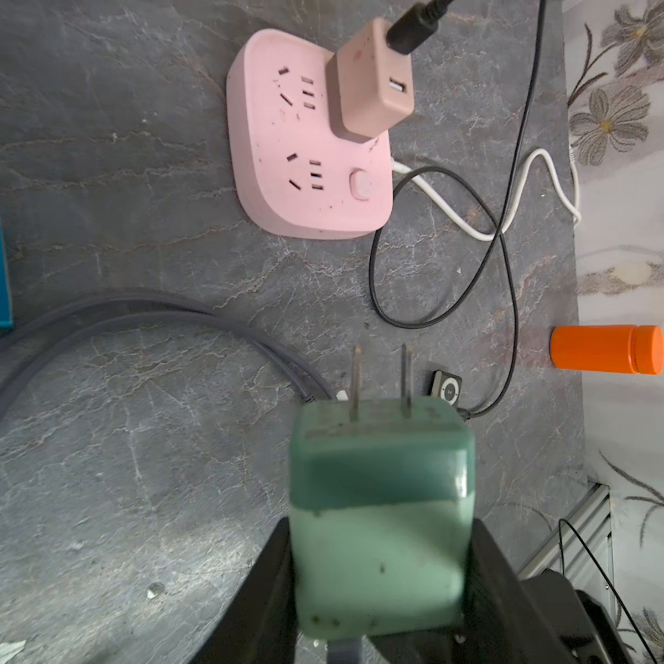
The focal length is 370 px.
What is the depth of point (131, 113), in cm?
17.6
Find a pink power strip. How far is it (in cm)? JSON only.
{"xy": [300, 161], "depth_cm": 20.2}
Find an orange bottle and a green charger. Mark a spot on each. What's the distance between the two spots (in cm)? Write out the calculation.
Orange bottle: pixel (606, 349), depth ≈ 43.8 cm
Green charger: pixel (380, 460), depth ≈ 7.2 cm
Difference across the image ≈ 26.7 cm
Depth difference = 43.8 − 7.2 = 36.6 cm
Distance = √(difference across the image² + depth difference²) = √(26.7² + 36.6²) = 45.3 cm
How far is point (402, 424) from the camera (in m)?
0.077
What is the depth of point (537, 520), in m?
0.449
